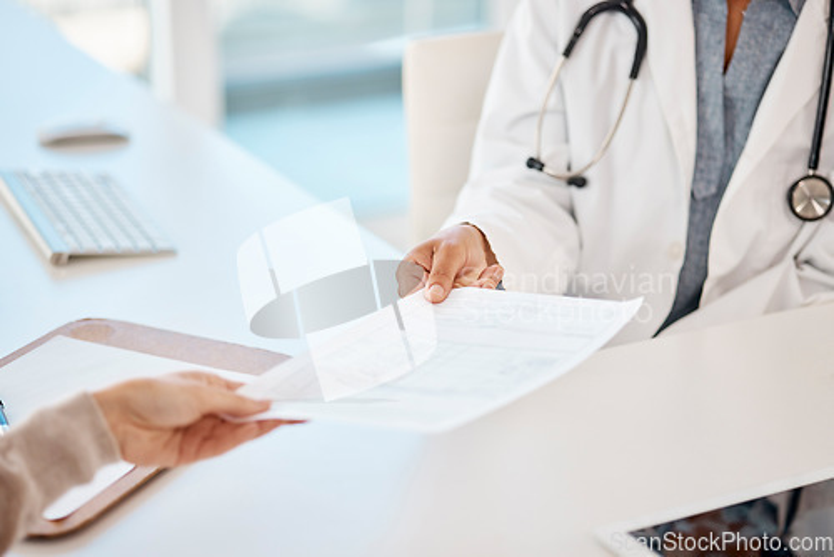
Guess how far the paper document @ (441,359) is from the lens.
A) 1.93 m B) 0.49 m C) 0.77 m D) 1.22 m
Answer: D)
